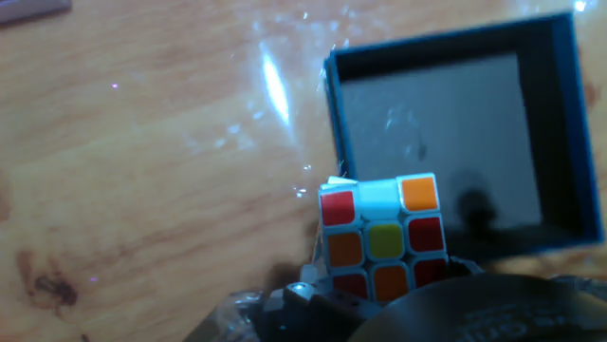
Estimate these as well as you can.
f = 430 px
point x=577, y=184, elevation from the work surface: 52 mm
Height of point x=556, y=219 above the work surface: 19 mm
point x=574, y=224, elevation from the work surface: 42 mm
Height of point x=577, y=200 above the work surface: 48 mm
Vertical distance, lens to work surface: 336 mm
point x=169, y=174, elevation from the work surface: 0 mm
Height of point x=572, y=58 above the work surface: 73 mm
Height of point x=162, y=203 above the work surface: 0 mm
